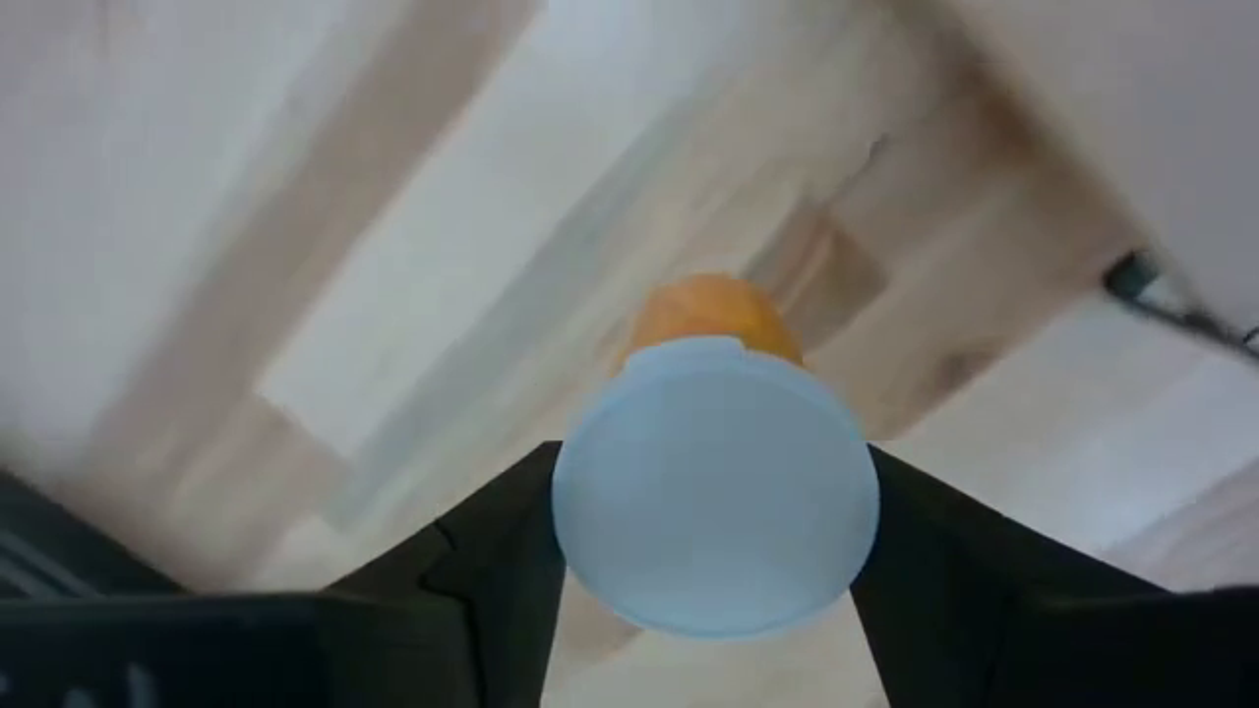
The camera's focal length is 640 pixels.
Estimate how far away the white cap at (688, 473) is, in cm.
8.6
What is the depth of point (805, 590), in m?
0.085
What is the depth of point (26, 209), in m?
0.212
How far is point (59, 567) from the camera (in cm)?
24.5
